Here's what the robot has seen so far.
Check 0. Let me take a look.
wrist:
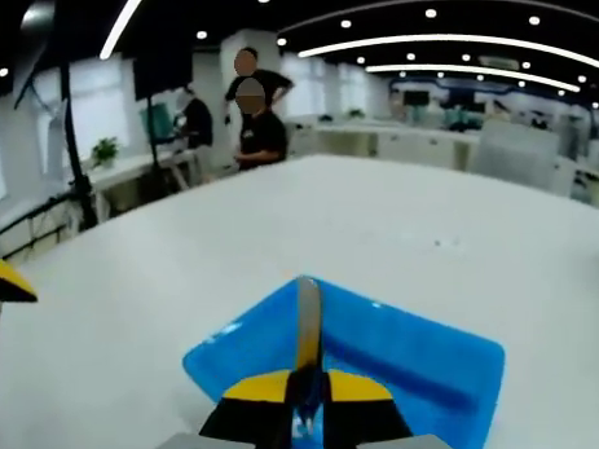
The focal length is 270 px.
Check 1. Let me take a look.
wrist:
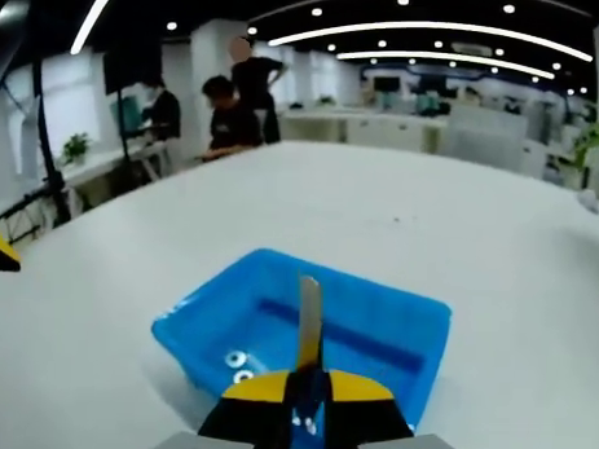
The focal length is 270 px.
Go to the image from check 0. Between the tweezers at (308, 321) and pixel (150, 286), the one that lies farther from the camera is pixel (150, 286).
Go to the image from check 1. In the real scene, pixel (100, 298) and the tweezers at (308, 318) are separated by 31 cm, point to point.
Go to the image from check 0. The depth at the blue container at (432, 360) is 15 cm.
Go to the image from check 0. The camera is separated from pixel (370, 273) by 31 cm.
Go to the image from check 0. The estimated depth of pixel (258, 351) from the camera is 19 cm.
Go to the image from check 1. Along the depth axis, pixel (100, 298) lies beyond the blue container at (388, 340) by 8 cm.
